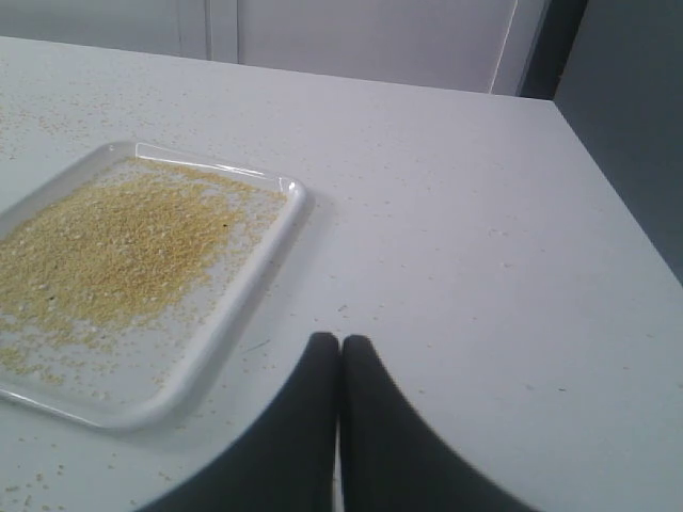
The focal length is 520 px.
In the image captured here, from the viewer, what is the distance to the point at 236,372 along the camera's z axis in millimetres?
302

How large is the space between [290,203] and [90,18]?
0.765 metres

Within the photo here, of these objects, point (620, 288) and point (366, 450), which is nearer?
point (366, 450)

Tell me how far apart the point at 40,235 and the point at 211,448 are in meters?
0.218

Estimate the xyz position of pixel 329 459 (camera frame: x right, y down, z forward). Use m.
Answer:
(-0.001, 0.032, 0.075)

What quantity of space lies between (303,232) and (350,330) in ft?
0.350

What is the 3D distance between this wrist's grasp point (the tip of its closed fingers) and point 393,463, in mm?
52

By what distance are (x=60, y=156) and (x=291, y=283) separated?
0.262 metres

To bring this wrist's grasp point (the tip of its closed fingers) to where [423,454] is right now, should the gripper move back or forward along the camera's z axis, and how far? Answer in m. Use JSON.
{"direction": "back", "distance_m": 0.048}

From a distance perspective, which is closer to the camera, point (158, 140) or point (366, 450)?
point (366, 450)

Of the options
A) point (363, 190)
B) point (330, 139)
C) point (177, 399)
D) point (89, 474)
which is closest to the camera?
point (89, 474)

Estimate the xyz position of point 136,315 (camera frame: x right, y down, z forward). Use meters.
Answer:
(-0.127, 0.051, 0.330)

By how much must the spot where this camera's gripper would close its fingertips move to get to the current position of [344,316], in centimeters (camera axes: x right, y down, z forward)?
(0.3, 2.3, 22.5)

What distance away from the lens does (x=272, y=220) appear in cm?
42.1

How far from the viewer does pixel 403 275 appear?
15.04 inches

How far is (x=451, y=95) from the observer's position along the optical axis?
2.188ft

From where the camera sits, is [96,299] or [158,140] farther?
[158,140]

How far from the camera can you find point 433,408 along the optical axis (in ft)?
0.965

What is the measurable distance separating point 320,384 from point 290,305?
0.852ft

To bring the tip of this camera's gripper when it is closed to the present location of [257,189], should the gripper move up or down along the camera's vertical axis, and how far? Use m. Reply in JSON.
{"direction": "up", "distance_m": 0.070}

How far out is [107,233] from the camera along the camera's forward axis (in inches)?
15.30

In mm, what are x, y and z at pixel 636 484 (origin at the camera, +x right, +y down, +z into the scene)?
(150, 127, 268)

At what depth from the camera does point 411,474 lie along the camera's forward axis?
67 mm

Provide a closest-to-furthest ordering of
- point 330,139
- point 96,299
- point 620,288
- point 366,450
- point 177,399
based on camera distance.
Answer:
point 366,450
point 177,399
point 96,299
point 620,288
point 330,139

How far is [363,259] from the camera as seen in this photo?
1.288 ft

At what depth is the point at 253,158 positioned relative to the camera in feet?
1.641

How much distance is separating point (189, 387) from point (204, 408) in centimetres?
1.6
